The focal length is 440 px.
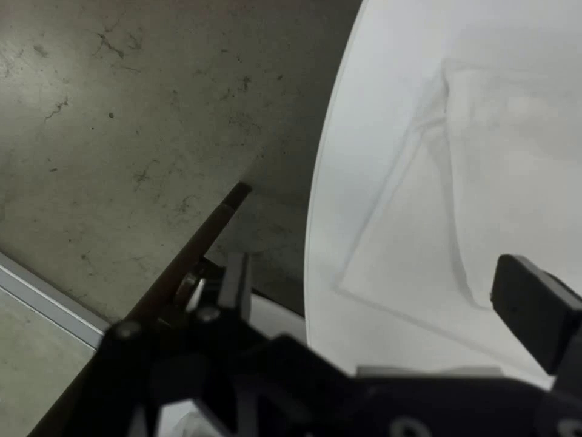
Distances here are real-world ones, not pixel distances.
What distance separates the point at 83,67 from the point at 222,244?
1.752 feet

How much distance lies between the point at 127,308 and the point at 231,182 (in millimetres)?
529

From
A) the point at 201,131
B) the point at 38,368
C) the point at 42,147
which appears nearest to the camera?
the point at 201,131

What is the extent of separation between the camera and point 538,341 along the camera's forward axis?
13.5cm

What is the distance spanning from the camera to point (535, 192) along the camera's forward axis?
244mm

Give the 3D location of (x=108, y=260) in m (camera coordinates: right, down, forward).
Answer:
(-0.508, 0.116, 1.235)

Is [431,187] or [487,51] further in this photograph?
[431,187]

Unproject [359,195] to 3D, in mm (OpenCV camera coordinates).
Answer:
(40, -13, 262)

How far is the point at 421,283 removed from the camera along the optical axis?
0.897 ft

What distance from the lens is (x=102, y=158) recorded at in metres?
1.119

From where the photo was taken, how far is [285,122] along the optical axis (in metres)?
1.002

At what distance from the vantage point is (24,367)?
146.3 cm

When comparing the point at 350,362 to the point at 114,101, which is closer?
the point at 350,362

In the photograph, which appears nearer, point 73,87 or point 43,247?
point 73,87

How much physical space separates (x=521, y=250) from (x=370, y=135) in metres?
0.109

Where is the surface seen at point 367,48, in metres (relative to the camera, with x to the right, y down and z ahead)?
(0.040, -0.089, 0.235)

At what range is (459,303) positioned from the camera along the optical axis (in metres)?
0.274

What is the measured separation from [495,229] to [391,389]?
0.627 feet

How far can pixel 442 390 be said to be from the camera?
93 millimetres

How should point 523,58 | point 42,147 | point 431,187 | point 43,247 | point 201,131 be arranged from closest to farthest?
point 523,58 < point 431,187 < point 201,131 < point 42,147 < point 43,247

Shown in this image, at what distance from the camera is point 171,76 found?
1011 millimetres

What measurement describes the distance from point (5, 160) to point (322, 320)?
119.0 centimetres

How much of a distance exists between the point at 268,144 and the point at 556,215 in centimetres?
82.4
